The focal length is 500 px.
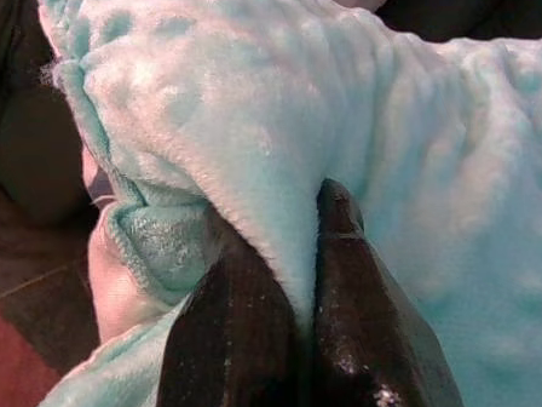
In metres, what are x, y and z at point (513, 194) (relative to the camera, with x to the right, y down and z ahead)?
(0.058, -0.002, 0.120)

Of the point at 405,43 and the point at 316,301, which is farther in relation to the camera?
the point at 405,43

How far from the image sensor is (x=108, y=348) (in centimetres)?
9.3

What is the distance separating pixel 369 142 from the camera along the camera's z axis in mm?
117

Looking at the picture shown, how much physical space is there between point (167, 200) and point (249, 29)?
44 mm

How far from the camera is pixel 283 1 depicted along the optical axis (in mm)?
136

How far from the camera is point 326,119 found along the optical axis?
0.327ft

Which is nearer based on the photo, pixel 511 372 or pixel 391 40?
pixel 511 372

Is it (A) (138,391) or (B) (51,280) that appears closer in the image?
(A) (138,391)

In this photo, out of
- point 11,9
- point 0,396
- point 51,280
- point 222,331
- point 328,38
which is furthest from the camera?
point 51,280

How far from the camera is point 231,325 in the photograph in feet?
0.201

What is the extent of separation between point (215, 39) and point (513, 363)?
88 mm

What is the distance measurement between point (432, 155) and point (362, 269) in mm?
67

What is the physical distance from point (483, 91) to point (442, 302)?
0.077 metres

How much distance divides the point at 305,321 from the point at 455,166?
76 millimetres

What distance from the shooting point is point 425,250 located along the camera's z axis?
0.358ft

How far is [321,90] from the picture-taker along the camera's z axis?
10.5 cm

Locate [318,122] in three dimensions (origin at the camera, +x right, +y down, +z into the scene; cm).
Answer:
(1.0, -1.6, 9.7)

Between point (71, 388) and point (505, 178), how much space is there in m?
0.105

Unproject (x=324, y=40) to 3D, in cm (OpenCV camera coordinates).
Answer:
(1.4, -4.0, 12.1)

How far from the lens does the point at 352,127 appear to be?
11.3 cm

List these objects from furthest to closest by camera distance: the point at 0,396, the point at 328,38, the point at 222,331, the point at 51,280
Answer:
the point at 51,280 → the point at 0,396 → the point at 328,38 → the point at 222,331

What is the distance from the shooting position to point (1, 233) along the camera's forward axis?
870mm
